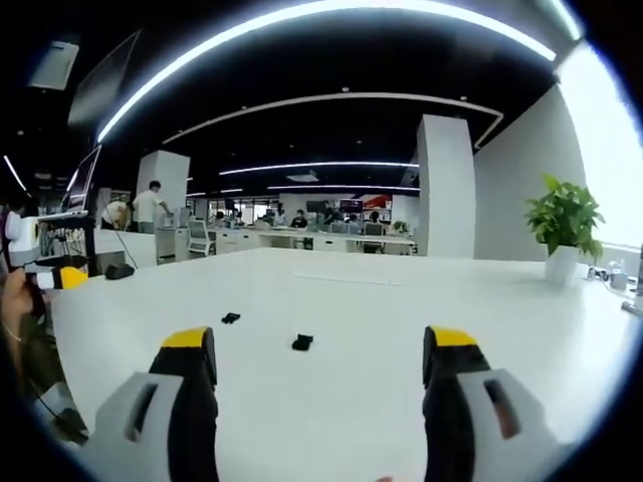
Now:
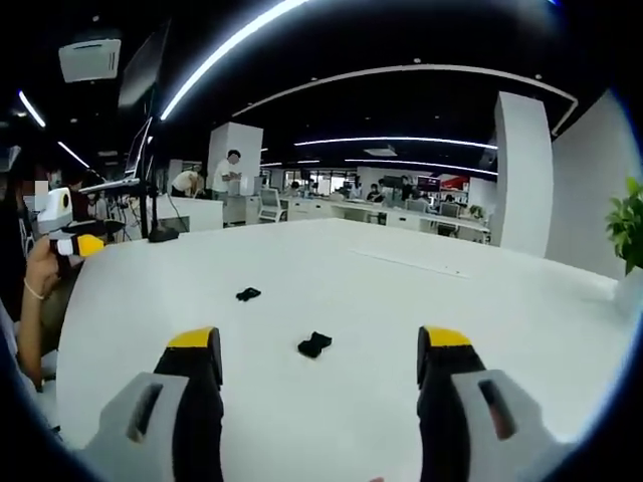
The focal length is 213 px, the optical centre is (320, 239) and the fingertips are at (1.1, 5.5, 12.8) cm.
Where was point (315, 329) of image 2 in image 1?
[299, 332]
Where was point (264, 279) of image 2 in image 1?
[235, 305]
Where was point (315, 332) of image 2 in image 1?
[299, 334]
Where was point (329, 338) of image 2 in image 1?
[311, 337]
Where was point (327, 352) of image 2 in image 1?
[313, 348]
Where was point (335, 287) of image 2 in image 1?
[295, 305]
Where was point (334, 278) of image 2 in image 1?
[291, 299]
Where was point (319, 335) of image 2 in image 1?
[303, 336]
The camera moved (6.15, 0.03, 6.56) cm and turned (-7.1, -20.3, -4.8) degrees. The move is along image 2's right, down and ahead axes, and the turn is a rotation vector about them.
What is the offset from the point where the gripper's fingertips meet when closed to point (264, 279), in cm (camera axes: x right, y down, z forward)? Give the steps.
Same point in image 1: (235, 305)
Lens distortion: too large to triangulate
Depth ≈ 32.6 cm
Right of the camera ≈ -8.9 cm
Down from the camera ≈ 6.4 cm
Offset = (right, down, depth) − fingertips = (-8.9, 6.4, 32.6) − (1.1, 5.5, 12.8) = (-10.0, 0.9, 19.8) cm
Between the fingers? no
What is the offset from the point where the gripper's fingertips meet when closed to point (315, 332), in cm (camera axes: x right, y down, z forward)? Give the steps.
Same point in image 1: (299, 334)
Lens distortion: small
Without the rotation = (299, 334) rotated by (7.1, 20.3, 4.8) degrees = (368, 307)
Shift in x = 368 − 315 = 53 px
Pixels from centre = 368 − 320 = 48 px
Depth = (focal length × move right − pixels from centre × move ahead) / shift = (213 × 6.15 − 48 × 6.56) / 53 = (1309.95 − 314.88) / 53 = 995.07 / 53 = 18.8 cm
Right of the camera ≈ -0.4 cm
Down from the camera ≈ 8.9 cm
Offset = (right, down, depth) − fingertips = (-0.4, 8.9, 18.8) − (1.1, 5.5, 12.8) = (-1.5, 3.4, 6.0) cm
Between the fingers? no
